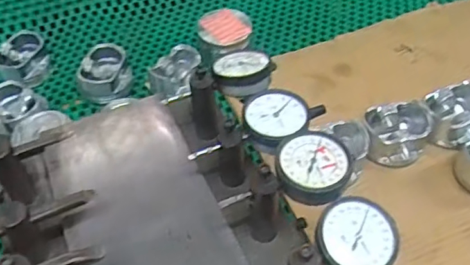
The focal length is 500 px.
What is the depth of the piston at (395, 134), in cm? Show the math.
Endpoints: (365, 121), (433, 121)
Actual span ≈ 8.4 cm
Apparent span = 433 - 365 = 68 px
Depth = focal length * actual span / apparent span = 500 * 8.4 / 68 = 61.8 cm
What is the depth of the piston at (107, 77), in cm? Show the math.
Endpoints: (104, 43), (104, 104)
Actual span ≈ 8.6 cm
Apparent span = 104 - 43 = 61 px
Depth = focal length * actual span / apparent span = 500 * 8.6 / 61 = 70.5 cm
